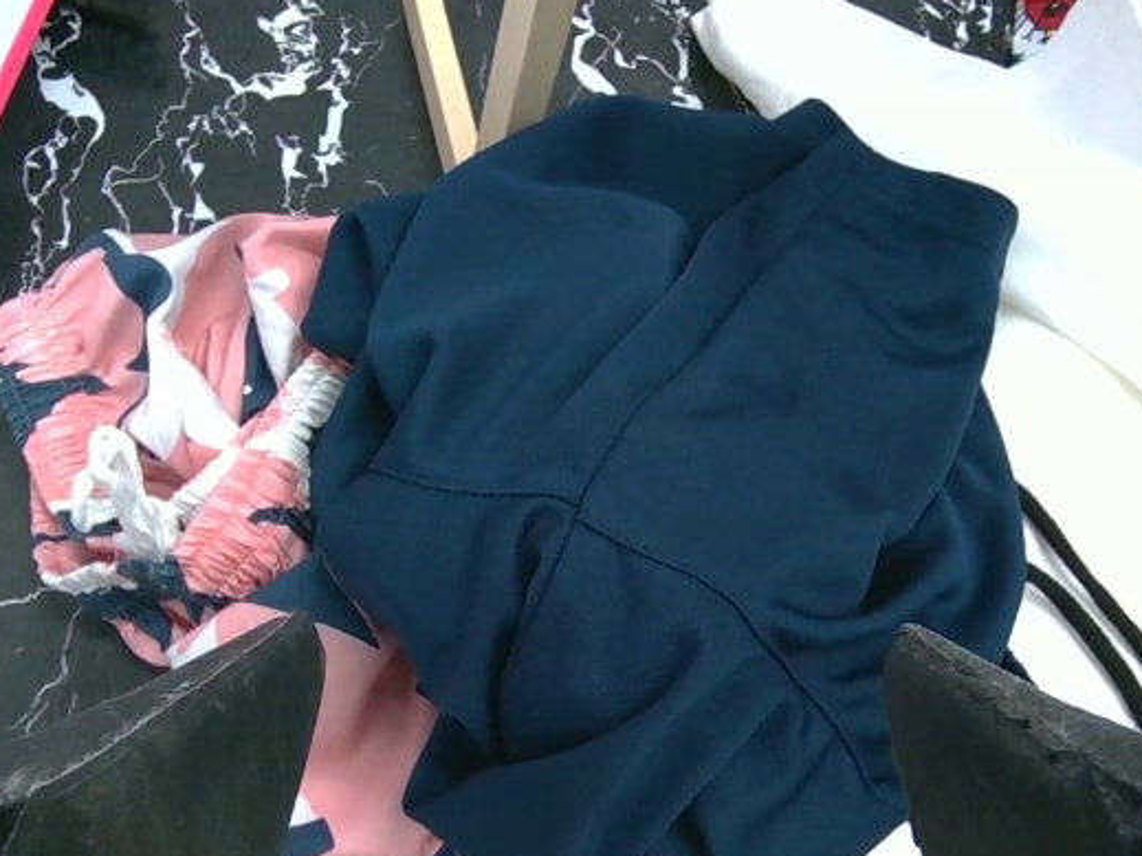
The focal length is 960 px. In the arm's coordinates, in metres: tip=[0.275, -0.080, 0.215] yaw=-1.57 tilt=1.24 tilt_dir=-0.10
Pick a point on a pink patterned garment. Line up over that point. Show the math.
Pink patterned garment: pixel (163, 381)
Where the gripper would land: (496, 729)
Error right in the image ≈ -0.101 m
Error up in the image ≈ 0.108 m
Image right, in the arm's axes = (cos(yaw), sin(yaw)) = (cos(-1.57), sin(-1.57)) = (0.001, -1.000)
Image up, in the arm's axes = (-sin(yaw), cos(yaw)) = (1.000, 0.001)
Move = error right × image right + error up × image up = -0.101 × (0.001, -1.000) + 0.108 × (1.000, 0.001) = (0.108, 0.101) m
Target = tip + move = (0.275, -0.080) + (0.108, 0.101) = (0.383, 0.021) m
Distance to move = √(0.108² + 0.101²) = 0.148 m
Lined up already (within 0.02 m)? 0.148 ≥ 0.02, so no
